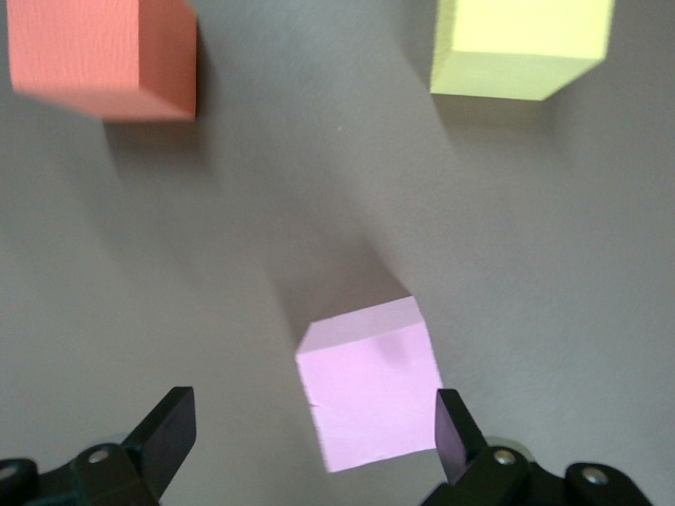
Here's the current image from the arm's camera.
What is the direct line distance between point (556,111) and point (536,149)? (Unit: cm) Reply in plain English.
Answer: Around 2.3 cm.
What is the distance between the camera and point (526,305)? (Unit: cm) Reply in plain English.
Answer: Depth: 23.6 cm.
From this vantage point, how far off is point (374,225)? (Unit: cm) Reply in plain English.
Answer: Estimated at 23.7 cm.
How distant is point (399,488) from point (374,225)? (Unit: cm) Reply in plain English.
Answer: roughly 16.3 cm
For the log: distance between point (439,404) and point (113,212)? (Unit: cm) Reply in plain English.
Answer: Estimated: 21.5 cm.
